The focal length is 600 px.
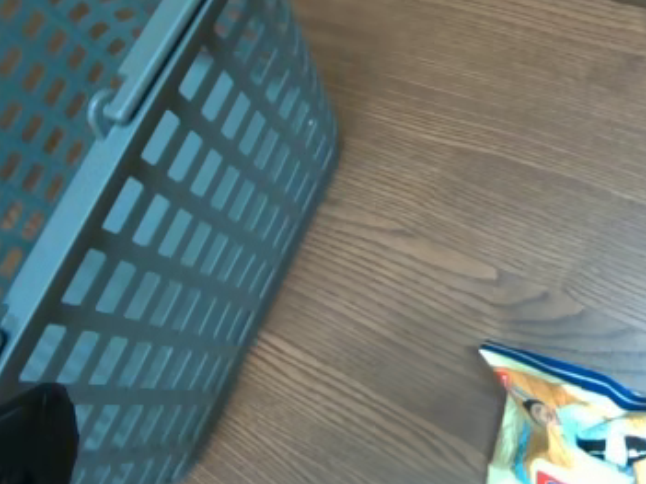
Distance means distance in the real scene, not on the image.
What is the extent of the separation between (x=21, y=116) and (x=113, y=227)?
29.3 centimetres

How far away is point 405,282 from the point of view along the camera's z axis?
469 millimetres

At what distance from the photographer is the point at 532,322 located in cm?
42.7

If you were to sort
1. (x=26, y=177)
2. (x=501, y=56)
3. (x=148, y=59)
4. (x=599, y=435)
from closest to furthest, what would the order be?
(x=148, y=59) < (x=599, y=435) < (x=501, y=56) < (x=26, y=177)

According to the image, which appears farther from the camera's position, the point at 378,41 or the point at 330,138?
the point at 378,41

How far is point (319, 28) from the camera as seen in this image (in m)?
0.572

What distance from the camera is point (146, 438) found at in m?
0.379

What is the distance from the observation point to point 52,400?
3.77 inches

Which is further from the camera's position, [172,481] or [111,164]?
[172,481]

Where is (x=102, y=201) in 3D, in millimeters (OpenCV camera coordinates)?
(-88, -17, 249)

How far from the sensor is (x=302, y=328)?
487 mm

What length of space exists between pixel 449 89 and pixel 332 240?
0.543 ft

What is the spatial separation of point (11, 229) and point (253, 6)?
347 millimetres

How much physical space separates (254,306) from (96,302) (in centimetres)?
17.3

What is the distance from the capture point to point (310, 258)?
0.502m

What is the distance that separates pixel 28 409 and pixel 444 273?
1.295 ft

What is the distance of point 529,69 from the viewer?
48.5 cm

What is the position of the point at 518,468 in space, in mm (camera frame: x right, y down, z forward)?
(119, 137, 361)

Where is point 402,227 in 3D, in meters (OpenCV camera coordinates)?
(0.065, -0.013, 0.483)

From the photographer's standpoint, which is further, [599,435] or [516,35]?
[516,35]

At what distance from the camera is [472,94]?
496mm

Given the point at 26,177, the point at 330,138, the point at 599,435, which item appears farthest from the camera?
the point at 26,177

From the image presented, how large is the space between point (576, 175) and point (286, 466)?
31.3 centimetres
